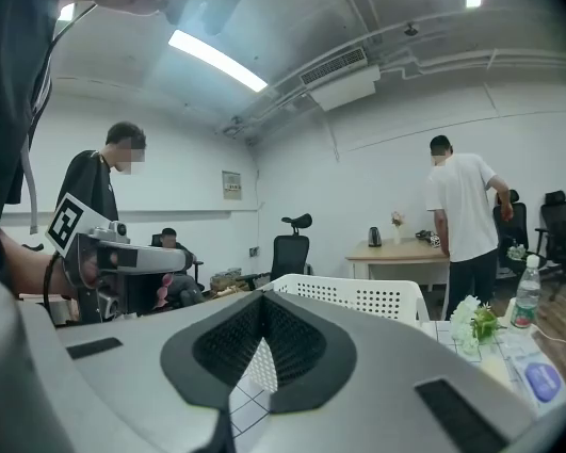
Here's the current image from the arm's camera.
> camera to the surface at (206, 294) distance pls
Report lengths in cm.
It's 258.3 centimetres away.
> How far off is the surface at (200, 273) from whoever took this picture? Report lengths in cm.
The surface at (200, 273) sits about 255.3 centimetres away.
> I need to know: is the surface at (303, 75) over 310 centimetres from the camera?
No
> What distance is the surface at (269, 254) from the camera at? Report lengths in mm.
It's 3517 millimetres away.
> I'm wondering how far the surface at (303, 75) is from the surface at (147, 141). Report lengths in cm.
Close to 247.5 centimetres.
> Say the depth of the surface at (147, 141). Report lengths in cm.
178.4 centimetres.
